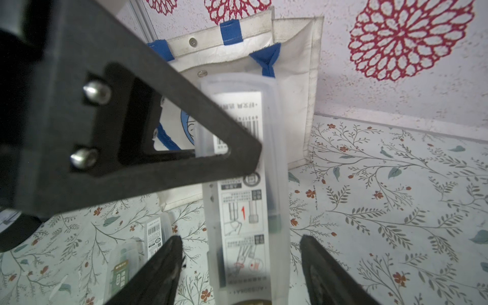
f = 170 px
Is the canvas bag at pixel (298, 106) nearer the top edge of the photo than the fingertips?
yes
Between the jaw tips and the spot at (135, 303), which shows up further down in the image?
the spot at (135, 303)
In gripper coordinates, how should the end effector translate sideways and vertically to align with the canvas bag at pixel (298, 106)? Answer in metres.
right by 0.093 m, then up by 0.021 m
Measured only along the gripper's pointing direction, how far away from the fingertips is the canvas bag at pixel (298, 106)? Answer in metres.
0.225 m
